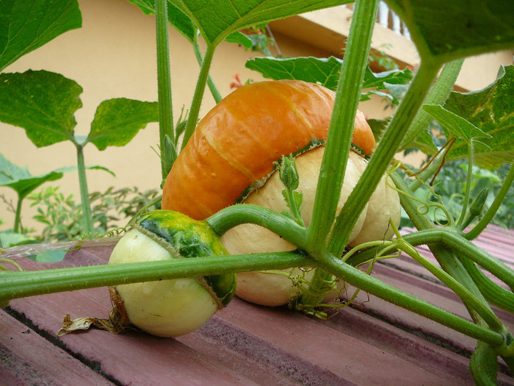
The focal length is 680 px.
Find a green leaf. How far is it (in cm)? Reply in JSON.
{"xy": [321, 71], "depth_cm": 85.5}
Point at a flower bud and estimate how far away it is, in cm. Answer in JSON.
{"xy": [288, 173], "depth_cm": 52.5}
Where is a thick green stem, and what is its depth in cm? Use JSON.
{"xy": [381, 156], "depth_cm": 49.1}
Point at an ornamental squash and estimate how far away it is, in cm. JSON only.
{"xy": [250, 168], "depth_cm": 64.5}
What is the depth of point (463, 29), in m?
0.406
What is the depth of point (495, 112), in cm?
74.1
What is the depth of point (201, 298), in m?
0.547
